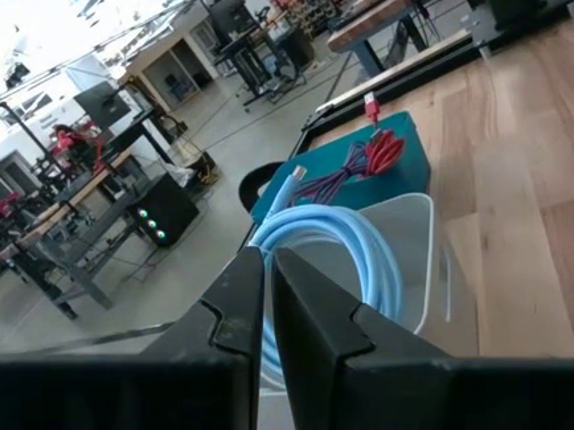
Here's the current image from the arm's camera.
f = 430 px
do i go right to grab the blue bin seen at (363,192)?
Yep.

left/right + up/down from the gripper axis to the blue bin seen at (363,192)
Right 0.113 m and down 0.084 m.

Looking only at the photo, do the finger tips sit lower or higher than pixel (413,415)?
Higher.

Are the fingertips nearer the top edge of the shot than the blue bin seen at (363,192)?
Nope.

